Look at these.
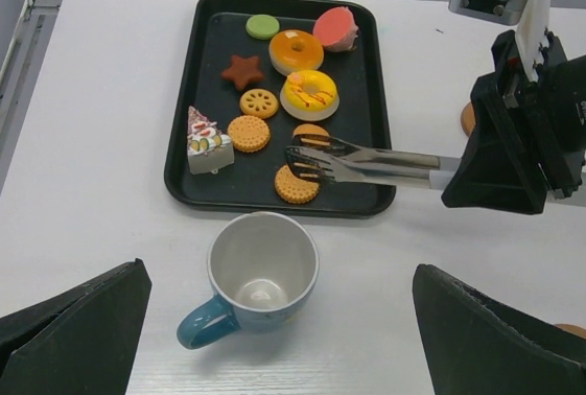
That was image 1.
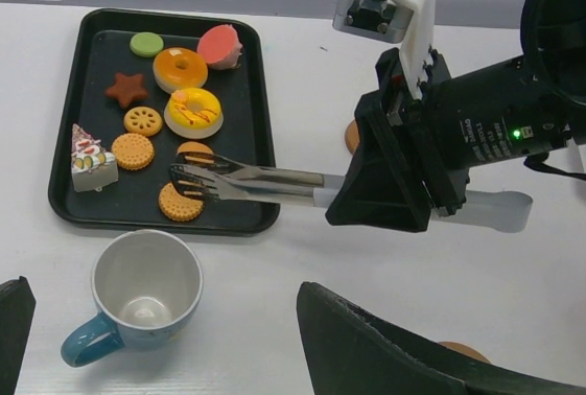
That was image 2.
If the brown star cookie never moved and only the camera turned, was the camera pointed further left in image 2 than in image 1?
no

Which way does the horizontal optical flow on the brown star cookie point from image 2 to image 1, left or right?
right

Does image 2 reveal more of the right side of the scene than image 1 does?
yes

